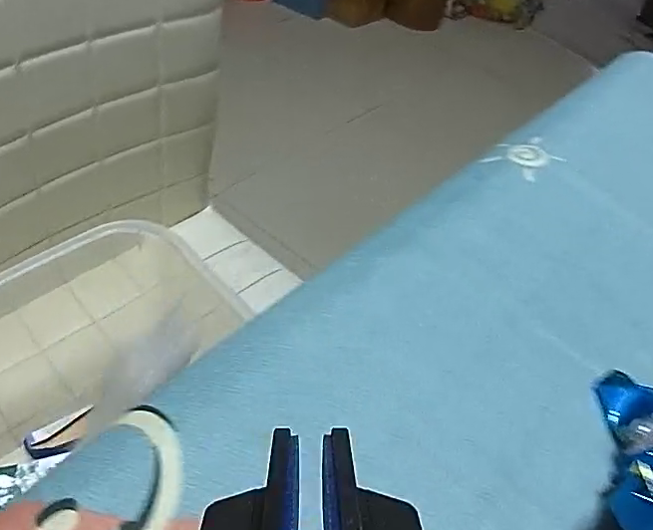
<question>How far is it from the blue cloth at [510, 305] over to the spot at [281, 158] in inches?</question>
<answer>52.5 inches.</answer>
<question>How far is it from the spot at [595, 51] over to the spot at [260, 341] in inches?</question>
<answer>107.1 inches.</answer>
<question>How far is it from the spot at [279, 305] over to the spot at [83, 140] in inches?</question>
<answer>14.3 inches.</answer>
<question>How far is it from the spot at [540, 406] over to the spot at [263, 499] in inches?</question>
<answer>6.0 inches.</answer>
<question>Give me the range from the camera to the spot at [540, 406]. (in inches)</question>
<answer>8.4 inches.</answer>
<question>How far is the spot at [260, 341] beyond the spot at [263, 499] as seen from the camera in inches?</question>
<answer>5.1 inches.</answer>
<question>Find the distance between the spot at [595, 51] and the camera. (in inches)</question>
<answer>96.1 inches.</answer>
